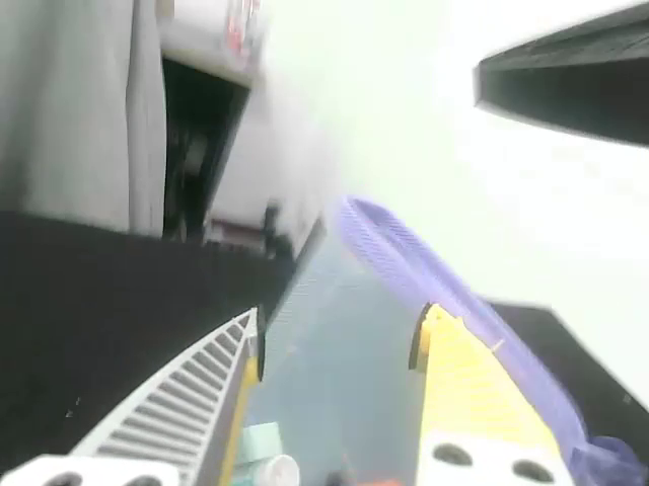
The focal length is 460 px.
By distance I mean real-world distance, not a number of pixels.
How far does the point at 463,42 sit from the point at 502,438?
995 mm

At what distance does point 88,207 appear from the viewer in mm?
561

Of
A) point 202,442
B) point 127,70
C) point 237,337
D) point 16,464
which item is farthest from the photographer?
point 127,70

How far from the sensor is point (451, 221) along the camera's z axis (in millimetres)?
921

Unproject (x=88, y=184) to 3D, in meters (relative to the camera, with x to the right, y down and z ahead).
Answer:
(-0.267, -0.062, 0.553)

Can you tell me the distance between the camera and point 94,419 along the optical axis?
0.304 metres

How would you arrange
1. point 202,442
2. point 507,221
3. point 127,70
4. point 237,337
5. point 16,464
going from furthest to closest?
point 507,221, point 127,70, point 16,464, point 237,337, point 202,442

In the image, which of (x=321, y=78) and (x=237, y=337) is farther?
(x=321, y=78)

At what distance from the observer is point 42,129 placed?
1.671 feet

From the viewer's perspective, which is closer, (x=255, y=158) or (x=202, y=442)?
(x=202, y=442)

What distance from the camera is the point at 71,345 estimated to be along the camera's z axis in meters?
0.344

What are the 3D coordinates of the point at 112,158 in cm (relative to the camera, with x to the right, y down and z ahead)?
(-24.1, -9.4, 55.6)

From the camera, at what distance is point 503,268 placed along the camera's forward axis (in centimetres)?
80.6

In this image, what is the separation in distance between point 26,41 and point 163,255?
0.256 metres

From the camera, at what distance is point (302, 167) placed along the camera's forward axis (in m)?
1.436

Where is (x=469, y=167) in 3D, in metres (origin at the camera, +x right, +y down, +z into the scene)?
(0.303, -0.134, 0.896)

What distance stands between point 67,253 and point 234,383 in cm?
38.1

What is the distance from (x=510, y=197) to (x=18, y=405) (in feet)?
2.492

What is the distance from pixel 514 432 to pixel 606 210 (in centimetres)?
70.6

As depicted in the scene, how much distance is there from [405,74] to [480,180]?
35.6 cm

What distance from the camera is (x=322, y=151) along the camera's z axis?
1.348m

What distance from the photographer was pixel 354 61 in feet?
4.071
